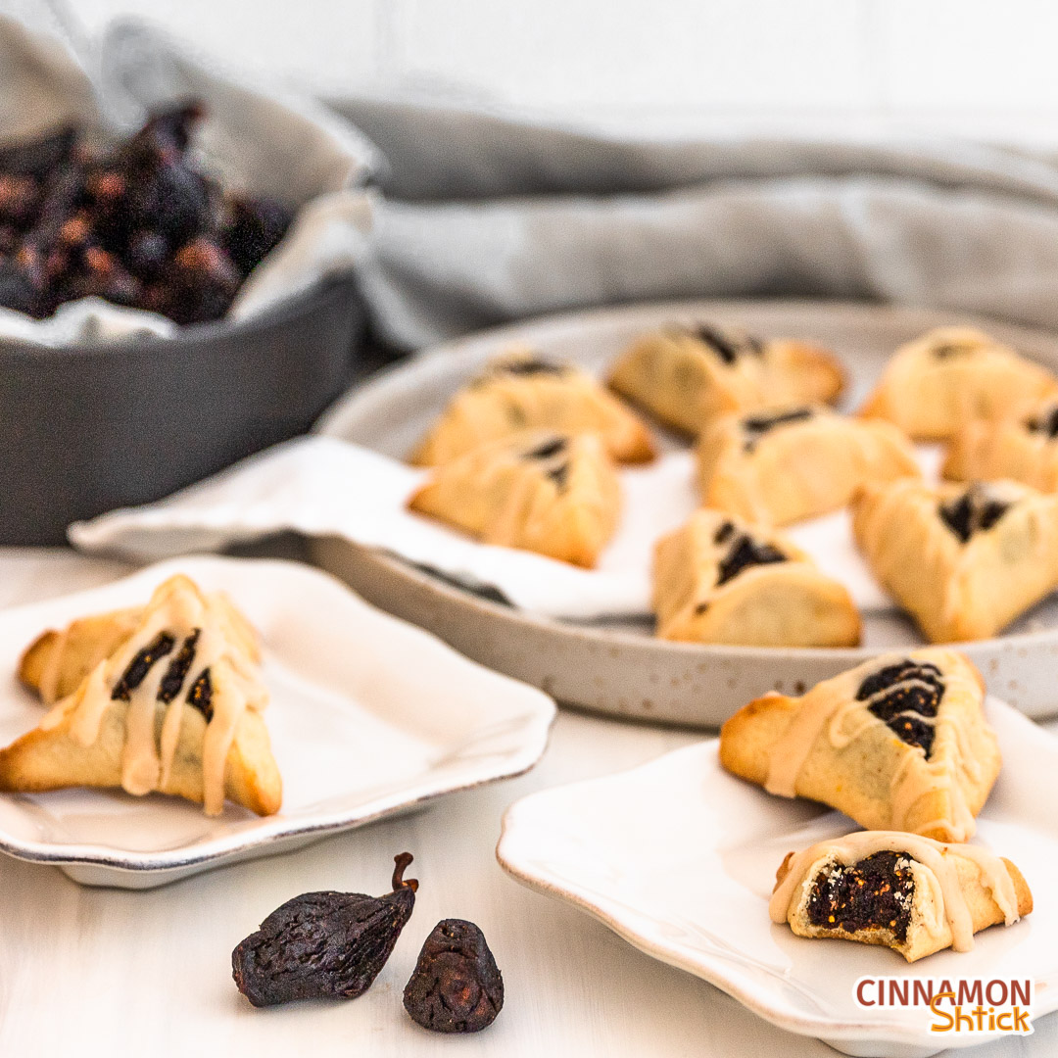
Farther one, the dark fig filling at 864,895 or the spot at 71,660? spot at 71,660
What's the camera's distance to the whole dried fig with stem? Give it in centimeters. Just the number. 42.5
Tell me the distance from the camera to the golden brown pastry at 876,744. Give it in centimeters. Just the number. 46.1
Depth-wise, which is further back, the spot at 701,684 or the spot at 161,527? spot at 161,527
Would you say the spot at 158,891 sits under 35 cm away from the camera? No.
